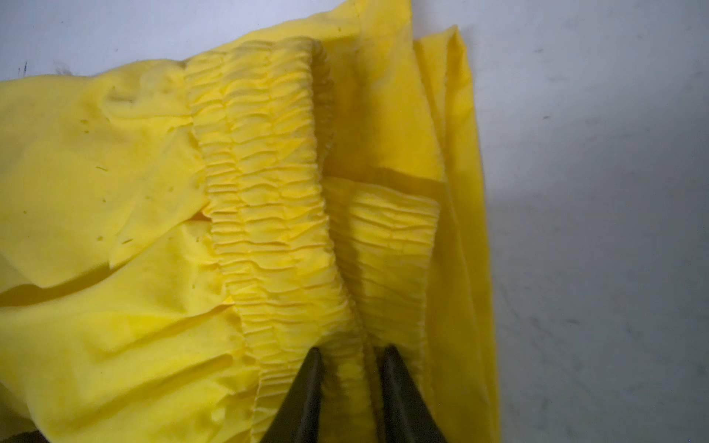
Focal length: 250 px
### Give the depth of the surface at [154, 52] relative to the camera. Round it. Reply in plain English.
That's 6 inches.

### Find the depth of the surface at [431, 329]. Round it. Reply in plain English.
4 inches.

### distance from camera to the surface at [214, 349]? Round it. Reply in plain English.
I'd say 4 inches.

### What is the range offset of the surface at [115, 120] behind the surface at [134, 243]? Round it. Reply in plain English.
Just about 1 inch.

### How far into the scene is the surface at [518, 137], counting from the camera? Round it. Reply in plain English.
Estimated at 4 inches.

### i need the depth for the surface at [265, 120]
Round it. Reply in plain English.
About 3 inches.

